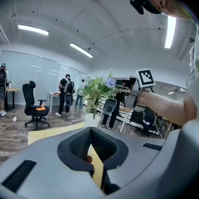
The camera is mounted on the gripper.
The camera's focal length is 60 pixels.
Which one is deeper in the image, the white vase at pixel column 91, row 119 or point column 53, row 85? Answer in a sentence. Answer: Seen from the camera, of point column 53, row 85 and the white vase at pixel column 91, row 119 the further one is point column 53, row 85.
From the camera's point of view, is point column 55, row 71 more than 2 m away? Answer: Yep.
